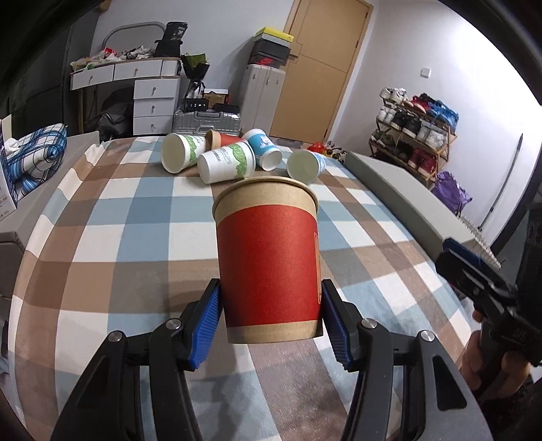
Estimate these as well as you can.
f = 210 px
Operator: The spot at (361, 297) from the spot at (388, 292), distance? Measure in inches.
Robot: 2.1 in.
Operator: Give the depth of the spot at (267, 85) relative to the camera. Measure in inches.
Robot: 50.7 in.
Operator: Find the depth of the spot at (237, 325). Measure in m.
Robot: 0.088 m.
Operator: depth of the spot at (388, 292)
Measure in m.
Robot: 0.244 m.
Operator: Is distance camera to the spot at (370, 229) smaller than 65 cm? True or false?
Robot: True.
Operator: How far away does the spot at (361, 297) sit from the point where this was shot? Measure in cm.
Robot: 22.7 cm.
